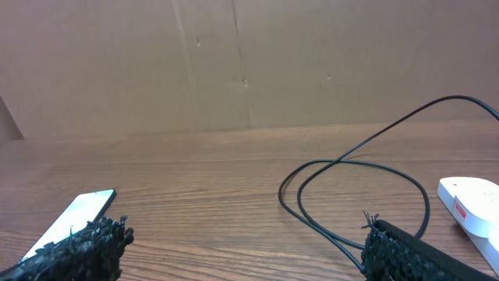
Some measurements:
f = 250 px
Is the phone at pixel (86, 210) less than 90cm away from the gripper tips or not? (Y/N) Y.
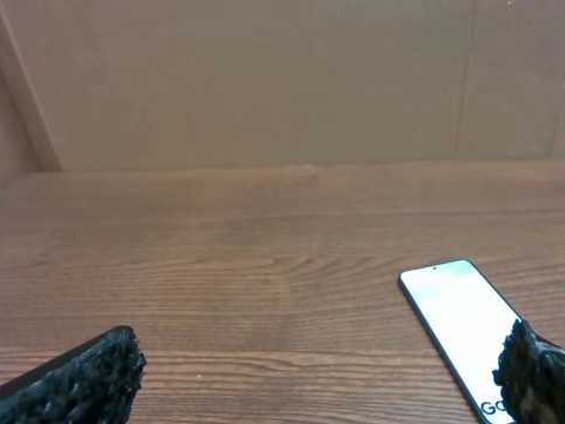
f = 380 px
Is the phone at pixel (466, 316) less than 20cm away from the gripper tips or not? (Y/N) N.
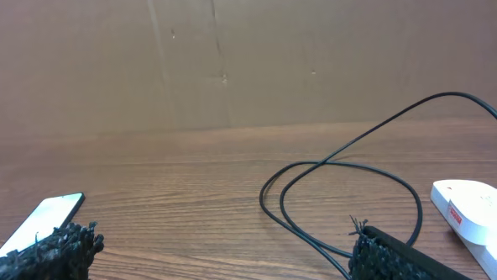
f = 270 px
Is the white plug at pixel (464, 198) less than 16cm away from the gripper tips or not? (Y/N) N.
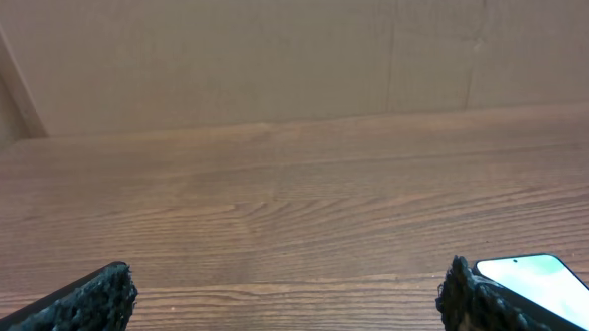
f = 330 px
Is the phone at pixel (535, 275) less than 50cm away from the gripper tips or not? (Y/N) Y.
